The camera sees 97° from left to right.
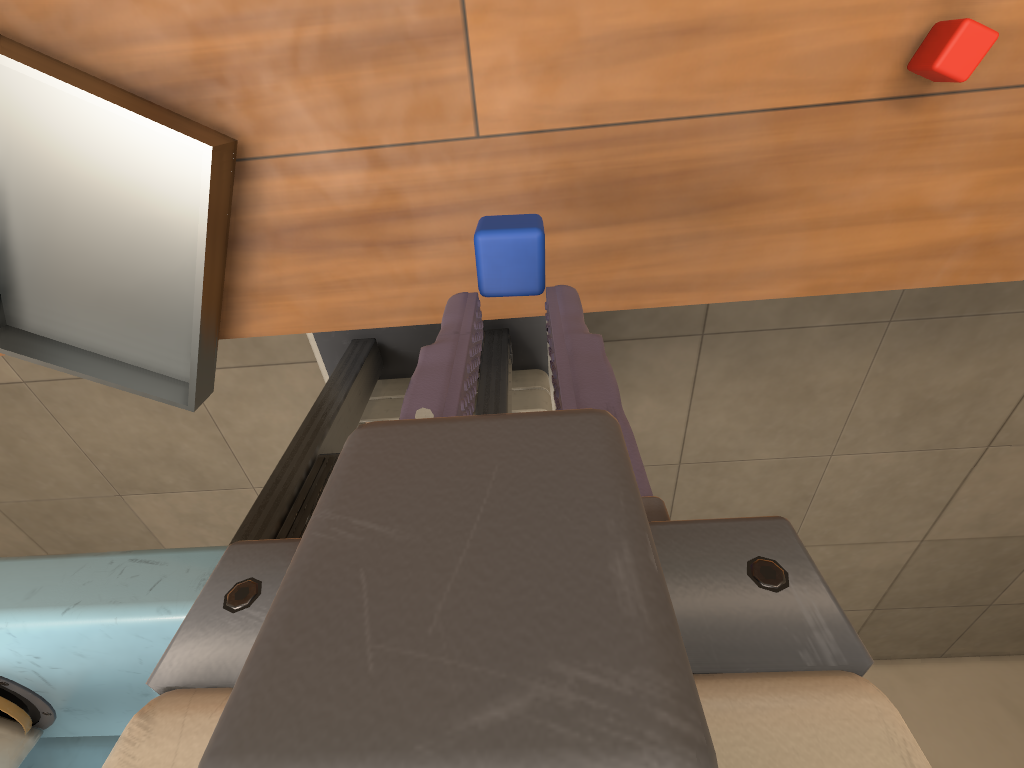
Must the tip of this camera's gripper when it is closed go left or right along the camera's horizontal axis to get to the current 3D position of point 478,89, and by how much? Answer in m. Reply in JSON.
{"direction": "left", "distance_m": 0.021}

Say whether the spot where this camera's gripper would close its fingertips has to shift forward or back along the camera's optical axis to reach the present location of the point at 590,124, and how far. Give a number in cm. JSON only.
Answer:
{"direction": "forward", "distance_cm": 11.9}

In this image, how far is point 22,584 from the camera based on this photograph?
0.888 ft

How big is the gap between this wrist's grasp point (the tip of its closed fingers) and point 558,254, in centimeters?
18.4

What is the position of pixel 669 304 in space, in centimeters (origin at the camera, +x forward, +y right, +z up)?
(35.6, 12.4, 6.3)

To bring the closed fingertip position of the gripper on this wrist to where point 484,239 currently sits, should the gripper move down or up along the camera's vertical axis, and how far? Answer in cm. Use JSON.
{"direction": "up", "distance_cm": 2.1}

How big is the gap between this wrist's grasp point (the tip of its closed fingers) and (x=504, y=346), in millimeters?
764

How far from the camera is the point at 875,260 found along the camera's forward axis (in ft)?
1.099

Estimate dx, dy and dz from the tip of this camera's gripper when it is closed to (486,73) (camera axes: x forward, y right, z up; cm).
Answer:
(10.4, -1.6, 15.9)

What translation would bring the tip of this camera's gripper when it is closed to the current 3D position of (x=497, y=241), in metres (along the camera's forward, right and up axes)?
(-0.017, -0.005, 0.020)

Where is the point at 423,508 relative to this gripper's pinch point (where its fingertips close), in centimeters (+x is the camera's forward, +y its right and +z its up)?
(-12.6, -0.9, -3.9)

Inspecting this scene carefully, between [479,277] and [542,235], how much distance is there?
0.026 metres

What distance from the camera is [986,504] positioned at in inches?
64.77

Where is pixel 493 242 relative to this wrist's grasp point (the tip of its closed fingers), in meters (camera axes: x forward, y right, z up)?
(-0.017, -0.007, 0.020)

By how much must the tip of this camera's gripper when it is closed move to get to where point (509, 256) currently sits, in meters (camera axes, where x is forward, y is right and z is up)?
(-0.014, -0.001, 0.016)

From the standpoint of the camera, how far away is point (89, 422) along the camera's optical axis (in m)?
1.441

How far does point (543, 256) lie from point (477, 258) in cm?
2.2

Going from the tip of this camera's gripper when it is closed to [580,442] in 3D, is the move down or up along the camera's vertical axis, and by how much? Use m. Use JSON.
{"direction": "down", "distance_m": 0.033}

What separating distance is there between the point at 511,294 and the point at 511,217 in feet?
0.091

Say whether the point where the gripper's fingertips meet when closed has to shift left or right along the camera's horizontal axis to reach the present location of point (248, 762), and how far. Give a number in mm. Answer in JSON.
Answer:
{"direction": "left", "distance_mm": 16}
